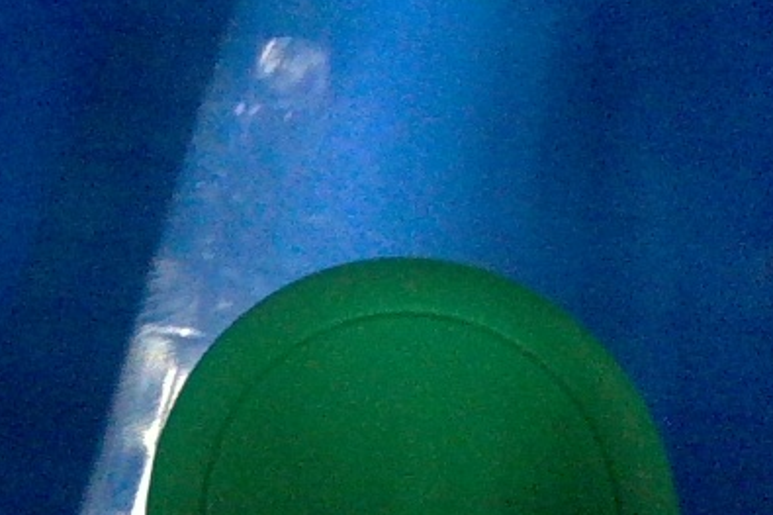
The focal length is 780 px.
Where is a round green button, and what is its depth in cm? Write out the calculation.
Location: (411, 498)
Opposite edges: (151, 485), (672, 485)
Span in pixels = 672 - 151 = 521 px
Physical span ≈ 4.5 cm
Distance from the camera = focal length * physical span / span in pixels = 780 * 4.5 / 521 = 6.7 cm
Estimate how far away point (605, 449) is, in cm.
6.6
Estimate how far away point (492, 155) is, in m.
0.258
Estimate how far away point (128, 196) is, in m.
0.260
